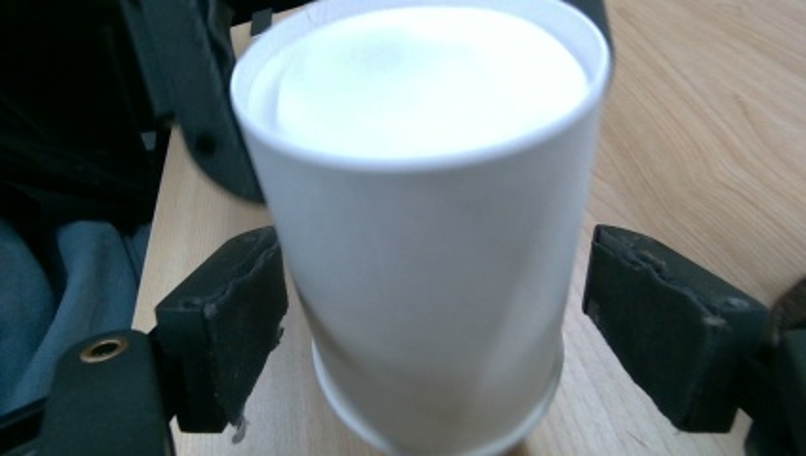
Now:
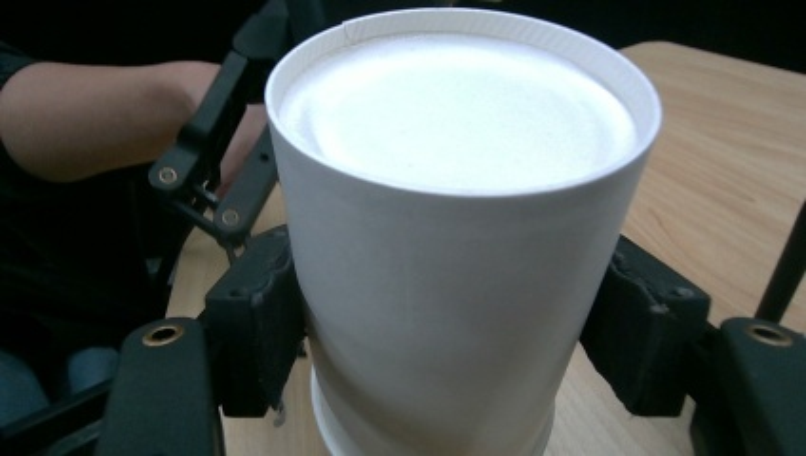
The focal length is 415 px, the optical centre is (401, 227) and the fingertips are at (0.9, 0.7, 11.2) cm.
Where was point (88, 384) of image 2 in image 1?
[80, 258]
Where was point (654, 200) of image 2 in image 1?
[740, 83]
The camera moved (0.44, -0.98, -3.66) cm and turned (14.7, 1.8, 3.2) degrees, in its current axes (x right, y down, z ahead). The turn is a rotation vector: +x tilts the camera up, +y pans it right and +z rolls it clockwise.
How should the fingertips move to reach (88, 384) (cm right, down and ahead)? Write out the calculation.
Same point in image 1: (80, 258)
Lens distortion: small
Without the rotation = (80, 258) rotated by (-14.7, -1.8, -3.2) degrees = (43, 392)
Parallax in x = 43 - 88 = -45 px
Pixels from centre = 43 - 401 = -358 px
Depth = (focal length * move right - pixels from centre * move ahead) / parallax = (415 * 0.44 - (-358) * (-3.66)) / (-45) = (182.6 - 1310.28) / (-45) = -1127.68 / (-45) = 25.1 cm
Right of the camera ≈ -19.2 cm
Down from the camera ≈ 9.6 cm
Offset = (right, down, depth) - fingertips = (-19.2, 9.6, 25.1) - (0.9, 0.7, 11.2) = (-20.1, 8.9, 13.9) cm
Between the fingers? no
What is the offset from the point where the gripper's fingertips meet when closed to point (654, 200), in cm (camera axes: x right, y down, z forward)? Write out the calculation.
Same point in image 1: (740, 83)
Lens distortion: small
Without the rotation = (740, 83) rotated by (-14.7, -1.8, -3.2) degrees = (696, 180)
Parallax in x = 696 - 654 = 42 px
Pixels from centre = 696 - 401 = 295 px
Depth = (focal length * move right - pixels from centre * move ahead) / parallax = (415 * 0.44 - 295 * (-3.66)) / 42 = (182.6 - (-1079.7)) / 42 = 1262.3 / 42 = 30.1 cm
Right of the camera ≈ 18.6 cm
Down from the camera ≈ -2.0 cm
Offset = (right, down, depth) - fingertips = (18.6, -2.0, 30.1) - (0.9, 0.7, 11.2) = (17.7, -2.7, 18.9) cm
Between the fingers? no
